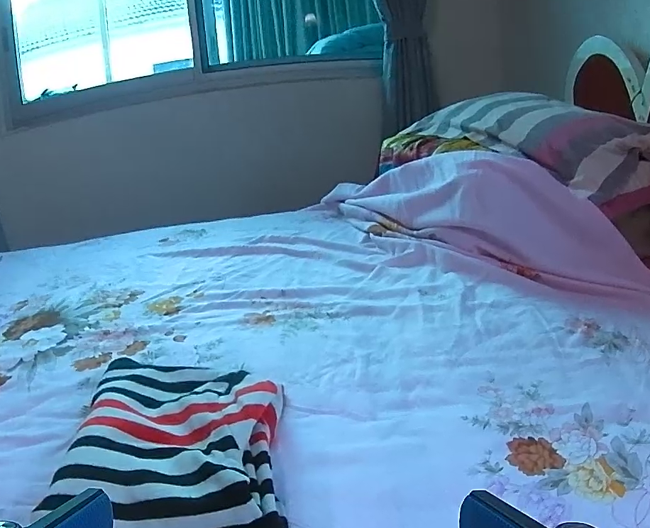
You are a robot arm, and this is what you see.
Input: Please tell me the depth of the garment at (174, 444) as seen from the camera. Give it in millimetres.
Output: 474 mm
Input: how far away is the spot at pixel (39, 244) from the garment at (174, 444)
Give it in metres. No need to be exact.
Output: 2.01 m
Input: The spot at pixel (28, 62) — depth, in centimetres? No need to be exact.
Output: 206 cm
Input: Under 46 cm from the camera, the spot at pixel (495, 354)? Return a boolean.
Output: false
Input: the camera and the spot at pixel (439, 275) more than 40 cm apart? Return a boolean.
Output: true
